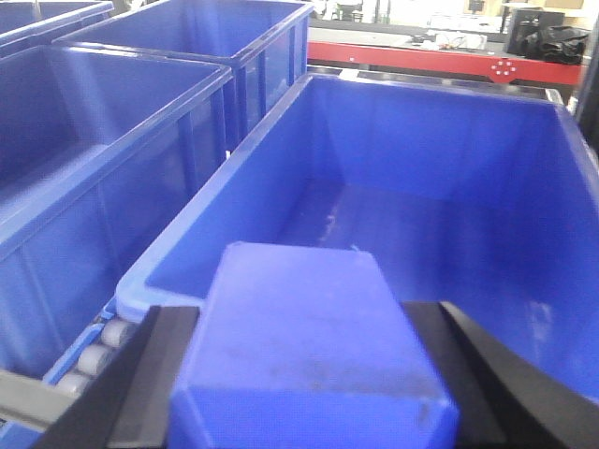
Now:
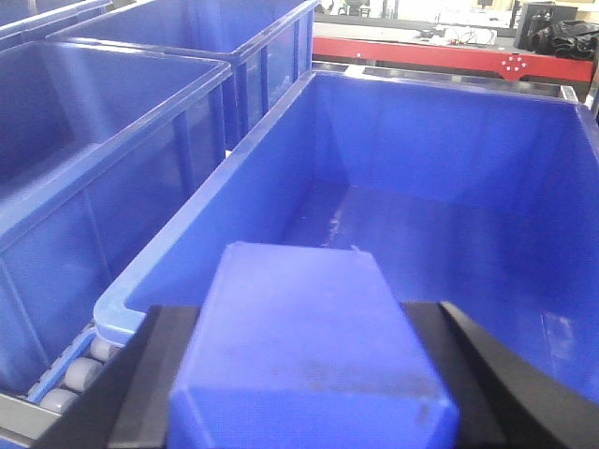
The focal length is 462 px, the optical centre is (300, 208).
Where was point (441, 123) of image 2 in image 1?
[431, 124]
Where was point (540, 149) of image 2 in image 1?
[525, 148]
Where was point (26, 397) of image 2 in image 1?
[41, 381]
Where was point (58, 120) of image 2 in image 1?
[64, 122]
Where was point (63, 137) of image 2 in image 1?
[68, 138]
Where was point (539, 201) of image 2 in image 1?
[525, 197]
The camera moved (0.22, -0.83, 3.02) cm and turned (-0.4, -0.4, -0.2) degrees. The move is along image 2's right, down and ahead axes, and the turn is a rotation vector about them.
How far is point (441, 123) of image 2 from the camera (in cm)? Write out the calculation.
Match in image 1: (431, 124)
Lens distortion: small
With the camera's turn undone = (431, 124) rotated by (0.4, 0.4, 0.2) degrees = (435, 121)
Disparity in x = 435 − 441 = -6 px, too small to triangulate
Depth by eye ≈ 61.4 cm
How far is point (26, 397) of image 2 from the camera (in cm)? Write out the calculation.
Match in image 1: (41, 381)
Lens distortion: small
With the camera's turn undone = (41, 381) rotated by (0.4, 0.4, 0.2) degrees = (45, 376)
Disparity in y = 376 − 397 = -21 px
Pixels from centre = 376 − 208 = 168 px
Depth = (focal length × move down − pixels from centre × move ahead) ÷ disparity = (462 × (-0.83) − 168 × 3.02) ÷ (-21) = (-383.46 − 507.36) ÷ (-21) = -890.82 ÷ (-21) = 42.4 cm
